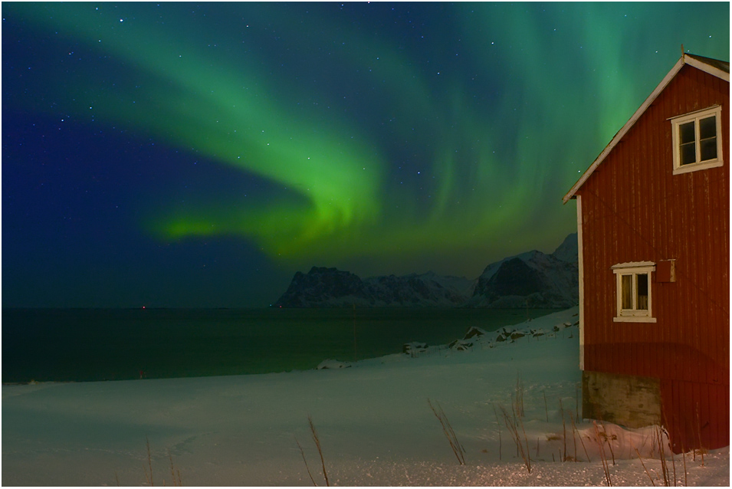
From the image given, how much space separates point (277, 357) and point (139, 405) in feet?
184

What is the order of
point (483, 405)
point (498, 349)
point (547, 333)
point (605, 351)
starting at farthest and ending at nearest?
point (547, 333) > point (498, 349) > point (483, 405) > point (605, 351)

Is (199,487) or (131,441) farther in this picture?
(131,441)

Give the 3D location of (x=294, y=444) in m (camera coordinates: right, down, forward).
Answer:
(-1.68, 4.70, 14.64)

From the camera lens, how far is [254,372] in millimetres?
58844

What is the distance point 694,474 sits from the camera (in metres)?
9.84

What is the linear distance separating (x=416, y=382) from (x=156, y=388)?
1066 centimetres

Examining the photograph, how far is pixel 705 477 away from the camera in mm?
9453

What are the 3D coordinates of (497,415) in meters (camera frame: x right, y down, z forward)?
(3.82, 4.97, 18.05)

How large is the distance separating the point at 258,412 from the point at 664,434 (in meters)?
11.4

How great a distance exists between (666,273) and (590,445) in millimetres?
4425

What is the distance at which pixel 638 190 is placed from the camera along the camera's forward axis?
1548 centimetres

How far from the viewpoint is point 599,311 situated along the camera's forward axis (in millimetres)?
16500

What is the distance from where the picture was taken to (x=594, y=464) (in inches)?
449

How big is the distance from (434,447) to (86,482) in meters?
7.28

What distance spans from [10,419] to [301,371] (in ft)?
63.8

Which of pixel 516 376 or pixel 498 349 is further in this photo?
pixel 498 349

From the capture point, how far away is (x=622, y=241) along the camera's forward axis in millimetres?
15875

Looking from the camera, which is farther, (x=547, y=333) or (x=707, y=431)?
(x=547, y=333)

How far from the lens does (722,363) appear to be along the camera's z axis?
1357 cm

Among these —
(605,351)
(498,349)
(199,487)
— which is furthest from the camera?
(498,349)

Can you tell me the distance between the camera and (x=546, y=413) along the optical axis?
1789 cm

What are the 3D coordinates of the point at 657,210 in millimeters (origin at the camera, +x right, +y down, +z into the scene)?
(7003, -820, 14969)
